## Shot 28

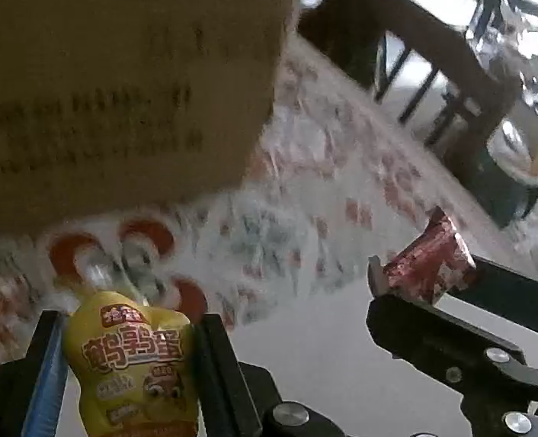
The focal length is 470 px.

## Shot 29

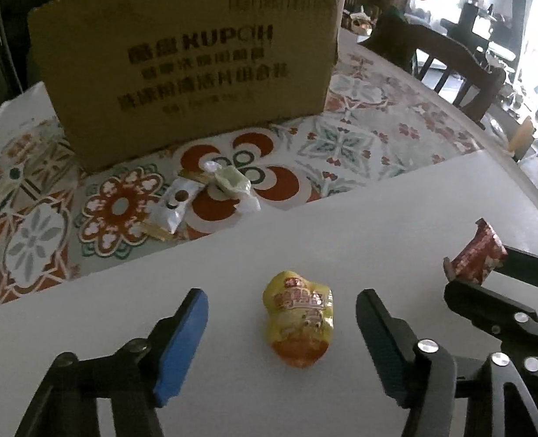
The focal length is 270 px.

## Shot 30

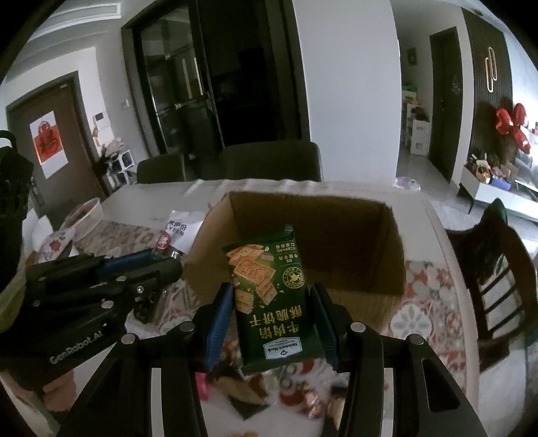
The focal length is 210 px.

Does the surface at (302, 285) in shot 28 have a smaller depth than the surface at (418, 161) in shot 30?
Yes
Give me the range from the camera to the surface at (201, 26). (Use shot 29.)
14.0 centimetres
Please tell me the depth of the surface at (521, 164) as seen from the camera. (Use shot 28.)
158.8 centimetres
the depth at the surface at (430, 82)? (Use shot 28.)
61.2 centimetres
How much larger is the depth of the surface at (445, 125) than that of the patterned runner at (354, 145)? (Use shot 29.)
3.9 centimetres
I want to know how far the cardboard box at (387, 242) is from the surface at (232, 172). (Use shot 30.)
60.7 centimetres
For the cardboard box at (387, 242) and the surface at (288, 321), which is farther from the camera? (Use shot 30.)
The cardboard box at (387, 242)
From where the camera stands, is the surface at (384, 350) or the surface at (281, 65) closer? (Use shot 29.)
The surface at (384, 350)
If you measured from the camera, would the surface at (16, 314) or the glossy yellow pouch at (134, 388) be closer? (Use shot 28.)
The glossy yellow pouch at (134, 388)
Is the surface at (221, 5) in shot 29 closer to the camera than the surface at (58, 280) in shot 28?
Yes
